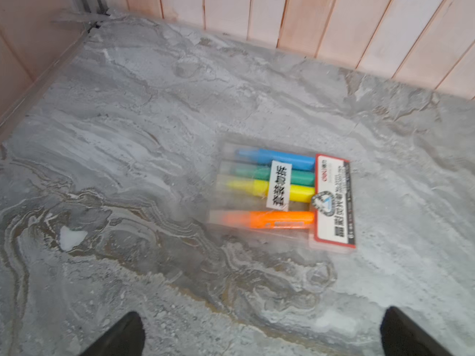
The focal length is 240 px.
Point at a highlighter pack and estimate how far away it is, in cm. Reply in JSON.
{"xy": [281, 189], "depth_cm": 23.2}
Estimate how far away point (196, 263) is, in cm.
20.7
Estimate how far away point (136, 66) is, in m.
0.306
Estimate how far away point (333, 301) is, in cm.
20.9
